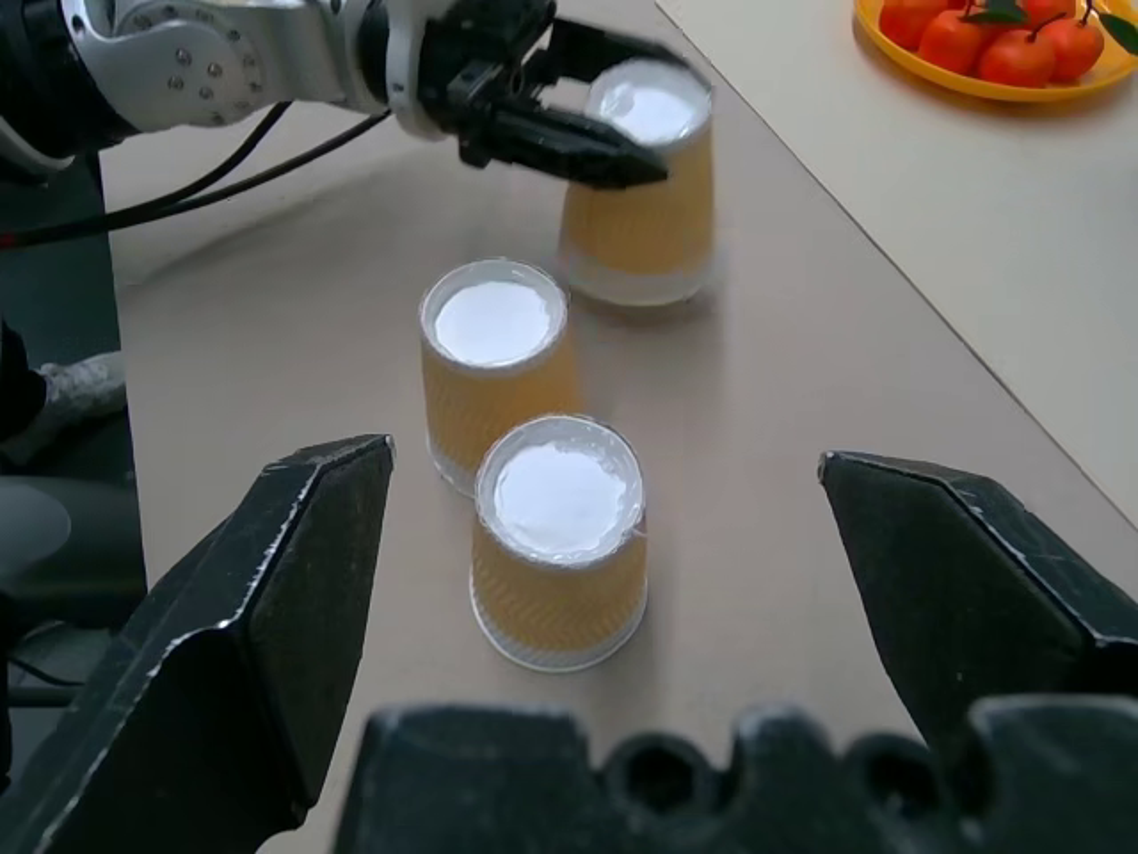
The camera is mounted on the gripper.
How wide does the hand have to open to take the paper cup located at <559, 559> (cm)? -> 5.5 cm
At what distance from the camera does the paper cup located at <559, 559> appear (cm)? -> 20.4 cm
